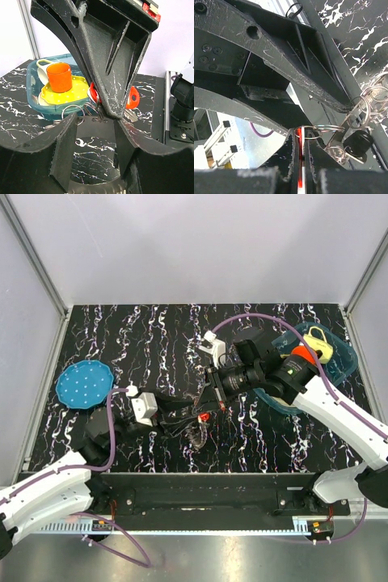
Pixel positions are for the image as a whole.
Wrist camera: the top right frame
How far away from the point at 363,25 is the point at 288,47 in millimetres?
322

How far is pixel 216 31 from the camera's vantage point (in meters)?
0.133

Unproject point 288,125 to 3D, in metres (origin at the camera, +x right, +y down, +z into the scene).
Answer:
(-0.002, 0.022, 0.156)

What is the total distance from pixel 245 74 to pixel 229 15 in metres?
0.057

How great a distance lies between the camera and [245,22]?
129mm

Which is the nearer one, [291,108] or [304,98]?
[291,108]

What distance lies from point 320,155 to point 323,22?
0.450 metres

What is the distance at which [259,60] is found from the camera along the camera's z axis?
0.568 ft

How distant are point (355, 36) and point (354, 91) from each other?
115 millimetres

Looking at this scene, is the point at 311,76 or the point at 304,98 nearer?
the point at 311,76

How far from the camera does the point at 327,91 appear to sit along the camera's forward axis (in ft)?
0.431

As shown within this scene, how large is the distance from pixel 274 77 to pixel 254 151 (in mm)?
562

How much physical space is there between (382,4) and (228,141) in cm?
71.3

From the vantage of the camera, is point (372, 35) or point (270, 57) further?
point (372, 35)

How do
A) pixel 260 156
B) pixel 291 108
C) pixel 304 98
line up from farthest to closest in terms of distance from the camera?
1. pixel 260 156
2. pixel 304 98
3. pixel 291 108

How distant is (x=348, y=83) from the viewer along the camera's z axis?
443 millimetres

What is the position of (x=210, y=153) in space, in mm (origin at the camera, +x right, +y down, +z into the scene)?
(-374, 264, 962)

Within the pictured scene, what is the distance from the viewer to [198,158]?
0.955 meters

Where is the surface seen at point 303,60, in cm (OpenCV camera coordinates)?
(0.9, -2.5, 14.4)

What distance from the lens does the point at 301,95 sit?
533 mm

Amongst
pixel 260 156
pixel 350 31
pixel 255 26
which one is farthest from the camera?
pixel 260 156

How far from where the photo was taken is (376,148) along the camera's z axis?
1.287ft

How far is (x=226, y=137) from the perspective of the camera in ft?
2.740
